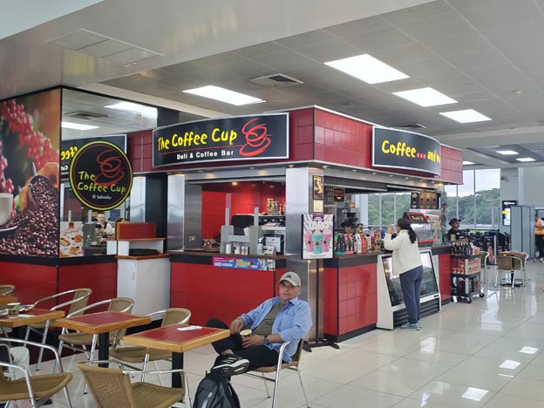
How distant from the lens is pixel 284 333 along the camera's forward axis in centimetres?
394

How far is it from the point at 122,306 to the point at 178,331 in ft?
5.13

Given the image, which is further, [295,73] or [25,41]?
[295,73]

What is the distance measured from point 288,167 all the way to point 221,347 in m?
2.98

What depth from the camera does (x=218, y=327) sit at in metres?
4.03

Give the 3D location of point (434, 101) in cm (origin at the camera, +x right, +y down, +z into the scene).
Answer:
(280, -177, 869)

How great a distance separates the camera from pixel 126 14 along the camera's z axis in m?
4.10

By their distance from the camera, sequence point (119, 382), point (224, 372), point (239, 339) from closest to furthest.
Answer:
1. point (119, 382)
2. point (224, 372)
3. point (239, 339)

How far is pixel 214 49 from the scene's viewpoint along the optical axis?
4.89 meters

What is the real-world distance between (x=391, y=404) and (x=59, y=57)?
457cm

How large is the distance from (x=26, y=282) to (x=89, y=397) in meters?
3.04

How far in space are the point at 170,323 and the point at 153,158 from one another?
369 cm

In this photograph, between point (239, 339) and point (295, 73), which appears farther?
point (295, 73)

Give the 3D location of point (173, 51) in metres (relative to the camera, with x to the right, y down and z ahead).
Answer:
(-0.96, -1.49, 5.01)

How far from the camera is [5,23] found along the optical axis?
4.61 metres

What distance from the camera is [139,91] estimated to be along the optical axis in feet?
26.5

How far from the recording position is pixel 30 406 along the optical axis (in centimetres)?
410

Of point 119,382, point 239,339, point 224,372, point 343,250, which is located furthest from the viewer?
point 343,250

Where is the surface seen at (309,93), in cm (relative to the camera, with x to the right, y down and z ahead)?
(63, -182, 840)

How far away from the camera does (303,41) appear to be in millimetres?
5939

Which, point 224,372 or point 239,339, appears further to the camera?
point 239,339

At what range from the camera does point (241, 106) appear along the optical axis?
9325 millimetres

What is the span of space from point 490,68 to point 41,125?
603 cm
